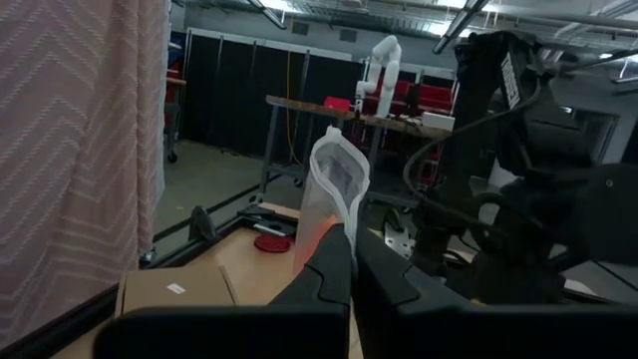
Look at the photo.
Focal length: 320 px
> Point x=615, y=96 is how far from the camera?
It's roughly 457 cm from the lens.
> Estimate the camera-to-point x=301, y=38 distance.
Somewhere near 498 cm.
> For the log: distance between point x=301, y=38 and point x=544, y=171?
Around 520 cm.
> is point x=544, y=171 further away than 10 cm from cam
Yes.
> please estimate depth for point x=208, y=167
Estimated at 391 cm.
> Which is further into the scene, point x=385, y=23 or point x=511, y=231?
The farther one is point x=385, y=23.
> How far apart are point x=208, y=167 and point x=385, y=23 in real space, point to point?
About 324 cm, straight-line.
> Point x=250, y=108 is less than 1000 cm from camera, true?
Yes.
